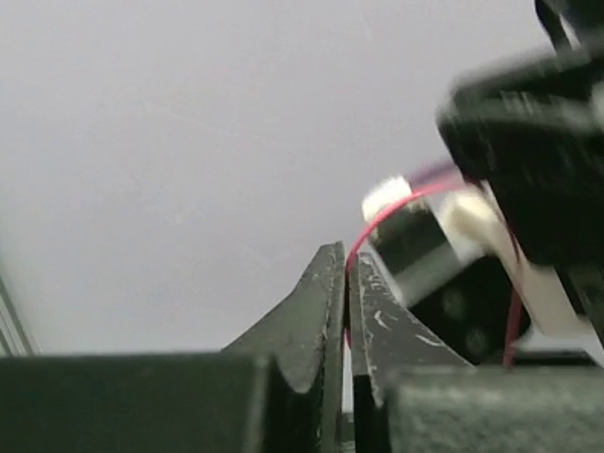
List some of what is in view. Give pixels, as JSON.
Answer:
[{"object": "thin red wire", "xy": [366, 232]}]

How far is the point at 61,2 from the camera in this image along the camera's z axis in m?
0.57

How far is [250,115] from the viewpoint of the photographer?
0.57 meters

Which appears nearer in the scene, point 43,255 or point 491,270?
point 491,270

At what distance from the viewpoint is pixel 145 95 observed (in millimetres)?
590

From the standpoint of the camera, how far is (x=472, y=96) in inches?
5.27

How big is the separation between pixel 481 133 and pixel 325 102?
436 millimetres

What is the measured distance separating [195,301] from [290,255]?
0.13m

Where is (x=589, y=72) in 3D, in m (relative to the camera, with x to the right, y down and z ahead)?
(0.059, -0.032, 0.115)

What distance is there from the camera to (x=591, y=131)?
0.10 m

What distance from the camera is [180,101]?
0.58 metres

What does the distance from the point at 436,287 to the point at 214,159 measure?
442mm

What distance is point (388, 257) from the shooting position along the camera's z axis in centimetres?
19.7

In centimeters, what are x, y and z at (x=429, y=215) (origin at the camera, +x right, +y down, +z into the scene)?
(4.3, -0.4, 19.6)

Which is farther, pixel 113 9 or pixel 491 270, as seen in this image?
pixel 113 9

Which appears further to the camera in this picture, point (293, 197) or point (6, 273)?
point (6, 273)

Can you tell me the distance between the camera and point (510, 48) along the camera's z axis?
0.49m

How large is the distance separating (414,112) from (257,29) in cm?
16.2
